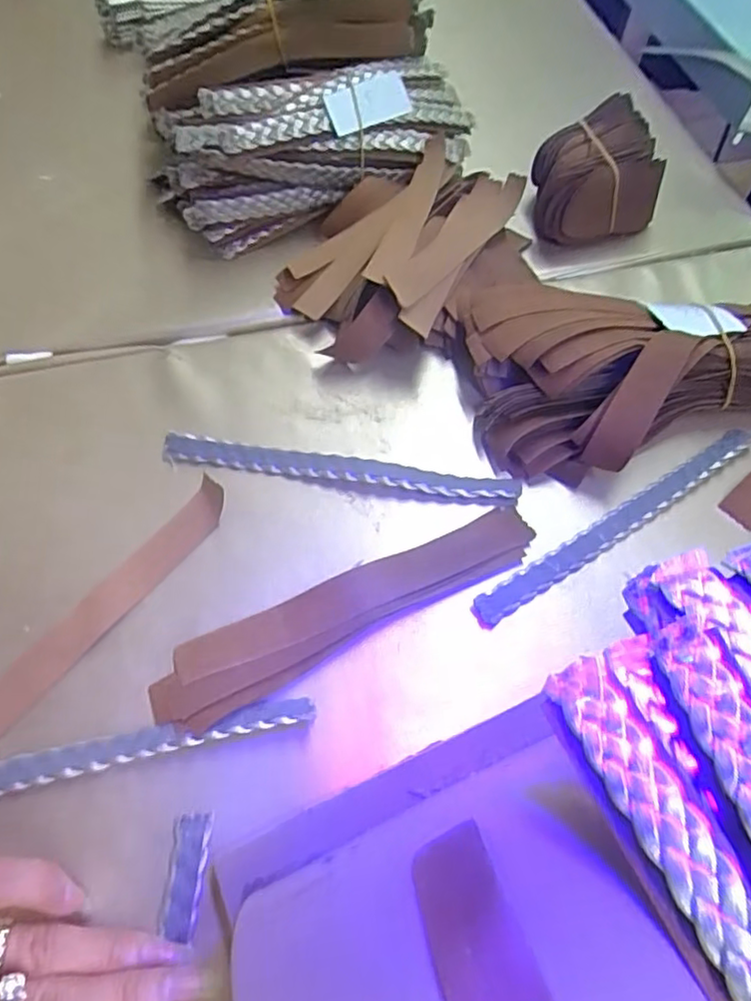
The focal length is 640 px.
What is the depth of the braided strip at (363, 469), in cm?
31.1
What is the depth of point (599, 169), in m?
0.369
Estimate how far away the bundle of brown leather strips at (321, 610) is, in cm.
27.7
